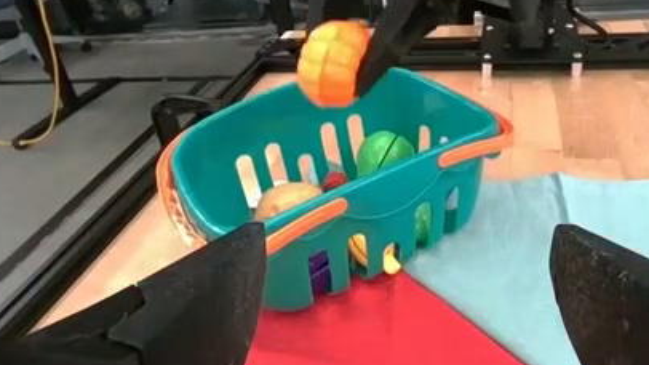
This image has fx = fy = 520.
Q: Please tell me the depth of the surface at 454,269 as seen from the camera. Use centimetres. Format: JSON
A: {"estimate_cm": 36.2}
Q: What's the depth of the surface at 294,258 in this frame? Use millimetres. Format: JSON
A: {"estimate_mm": 316}
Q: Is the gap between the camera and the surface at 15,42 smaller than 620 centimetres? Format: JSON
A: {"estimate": true}
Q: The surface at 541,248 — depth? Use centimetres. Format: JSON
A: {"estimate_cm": 36.6}
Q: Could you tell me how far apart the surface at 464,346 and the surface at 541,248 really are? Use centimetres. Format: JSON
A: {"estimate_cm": 10.5}
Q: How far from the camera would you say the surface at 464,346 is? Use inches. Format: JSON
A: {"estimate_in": 12.2}
